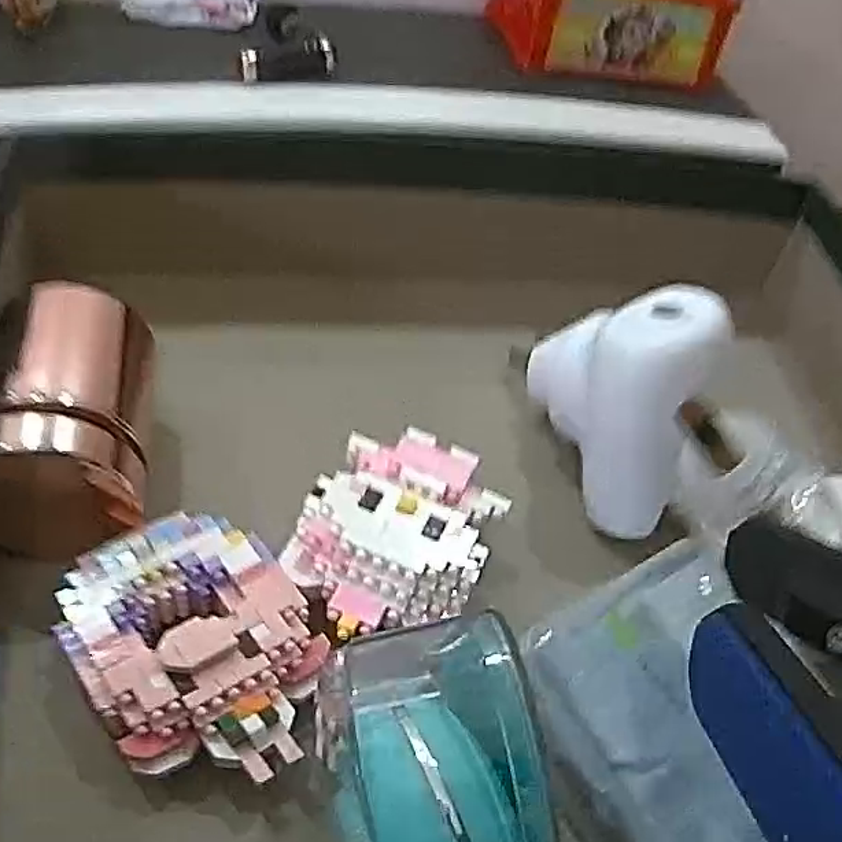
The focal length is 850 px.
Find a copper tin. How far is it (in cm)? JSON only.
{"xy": [59, 462], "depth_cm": 17.4}
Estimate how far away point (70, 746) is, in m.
0.169
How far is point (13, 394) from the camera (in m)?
0.182
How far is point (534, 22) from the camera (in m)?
1.096
